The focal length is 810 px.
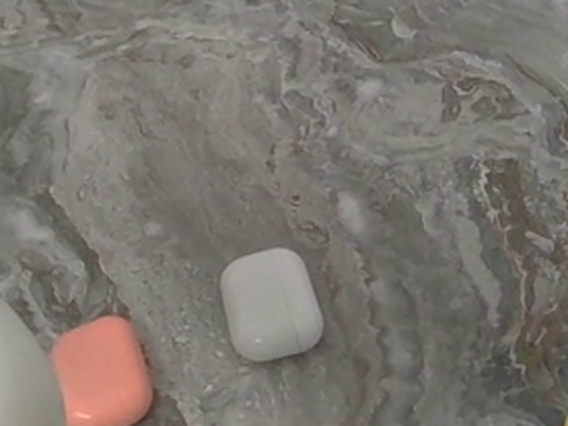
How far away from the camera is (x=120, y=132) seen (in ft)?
1.758

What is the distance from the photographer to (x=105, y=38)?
626mm

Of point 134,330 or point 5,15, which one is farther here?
point 5,15

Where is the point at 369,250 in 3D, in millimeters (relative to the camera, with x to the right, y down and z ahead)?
(44, 19, 436)

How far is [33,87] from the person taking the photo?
59.1 centimetres

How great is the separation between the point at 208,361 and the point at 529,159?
0.212 m

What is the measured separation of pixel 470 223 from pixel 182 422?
0.182 meters

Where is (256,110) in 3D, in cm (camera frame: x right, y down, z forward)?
(-1.9, -6.9, 53.3)

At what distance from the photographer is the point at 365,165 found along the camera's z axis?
481mm

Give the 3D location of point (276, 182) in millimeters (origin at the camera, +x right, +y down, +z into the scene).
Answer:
(-5, -19, 481)

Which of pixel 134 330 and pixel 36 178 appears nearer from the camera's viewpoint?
pixel 134 330

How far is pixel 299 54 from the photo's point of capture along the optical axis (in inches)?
22.44

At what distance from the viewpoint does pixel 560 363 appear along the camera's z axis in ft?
1.235

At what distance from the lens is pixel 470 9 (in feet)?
1.896

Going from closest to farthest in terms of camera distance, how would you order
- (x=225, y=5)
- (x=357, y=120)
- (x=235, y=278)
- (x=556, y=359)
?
1. (x=556, y=359)
2. (x=235, y=278)
3. (x=357, y=120)
4. (x=225, y=5)

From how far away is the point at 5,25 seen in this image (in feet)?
2.184

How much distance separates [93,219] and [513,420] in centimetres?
25.6

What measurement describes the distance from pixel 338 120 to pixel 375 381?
189mm

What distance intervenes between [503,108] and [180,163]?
0.656ft

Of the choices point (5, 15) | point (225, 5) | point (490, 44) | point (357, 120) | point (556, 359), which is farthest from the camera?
point (5, 15)

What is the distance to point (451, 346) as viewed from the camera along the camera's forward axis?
38.9 centimetres

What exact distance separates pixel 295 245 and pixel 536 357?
0.132m
